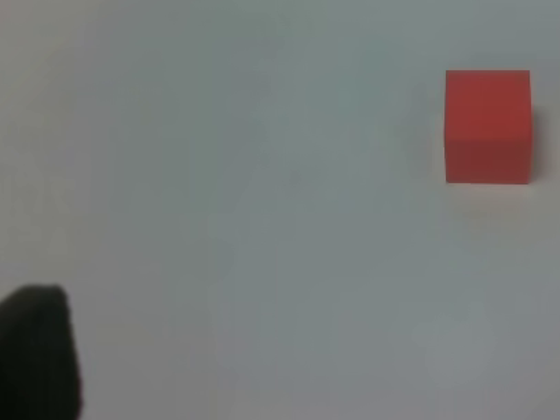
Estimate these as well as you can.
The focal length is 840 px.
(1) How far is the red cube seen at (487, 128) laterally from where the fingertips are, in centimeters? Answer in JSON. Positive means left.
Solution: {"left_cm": -7.2}
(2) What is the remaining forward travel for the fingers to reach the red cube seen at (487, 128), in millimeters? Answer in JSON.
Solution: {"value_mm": 248}
